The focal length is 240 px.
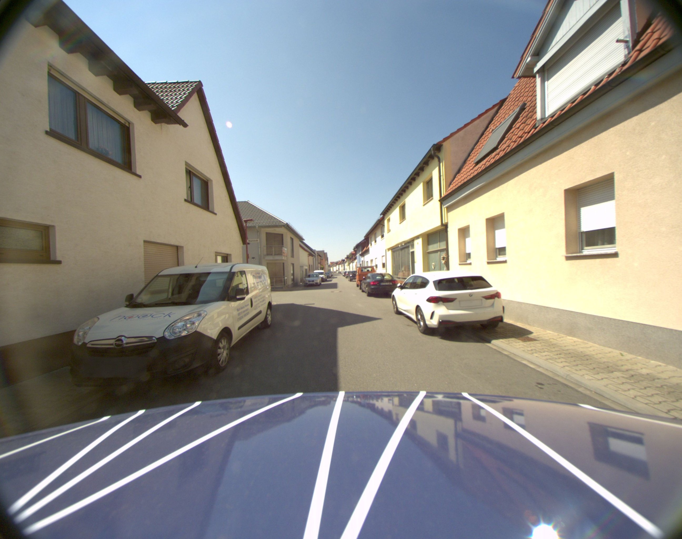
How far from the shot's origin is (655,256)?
3.31 meters

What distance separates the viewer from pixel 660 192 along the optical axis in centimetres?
323

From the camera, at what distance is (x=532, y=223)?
212 inches

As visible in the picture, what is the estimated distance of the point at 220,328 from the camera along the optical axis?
3837 mm

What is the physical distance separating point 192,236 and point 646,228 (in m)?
10.6

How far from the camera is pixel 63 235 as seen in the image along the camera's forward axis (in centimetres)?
429

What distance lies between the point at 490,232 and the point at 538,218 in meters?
1.87

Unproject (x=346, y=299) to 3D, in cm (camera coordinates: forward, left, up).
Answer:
(1363, -24, -158)

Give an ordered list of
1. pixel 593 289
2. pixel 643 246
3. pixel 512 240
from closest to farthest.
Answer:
1. pixel 643 246
2. pixel 593 289
3. pixel 512 240

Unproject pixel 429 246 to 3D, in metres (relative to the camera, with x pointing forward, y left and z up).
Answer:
(12.64, -4.60, 1.35)

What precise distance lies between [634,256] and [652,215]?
60 cm

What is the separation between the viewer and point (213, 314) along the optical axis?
3.79 metres

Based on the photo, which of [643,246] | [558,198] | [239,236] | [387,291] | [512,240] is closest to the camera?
[643,246]

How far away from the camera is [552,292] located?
496 cm

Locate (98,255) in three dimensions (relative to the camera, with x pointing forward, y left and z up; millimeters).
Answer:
(4925, 5018, 335)

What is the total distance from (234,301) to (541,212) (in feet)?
21.3

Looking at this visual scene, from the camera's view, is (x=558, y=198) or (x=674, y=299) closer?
(x=674, y=299)

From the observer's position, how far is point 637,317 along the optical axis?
3.55 metres

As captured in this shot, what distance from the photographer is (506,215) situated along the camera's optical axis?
6.19 meters

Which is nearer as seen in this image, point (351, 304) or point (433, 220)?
point (433, 220)

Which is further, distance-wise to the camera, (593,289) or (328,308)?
(328,308)

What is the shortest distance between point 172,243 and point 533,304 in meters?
9.66

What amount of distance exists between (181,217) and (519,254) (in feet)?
31.7
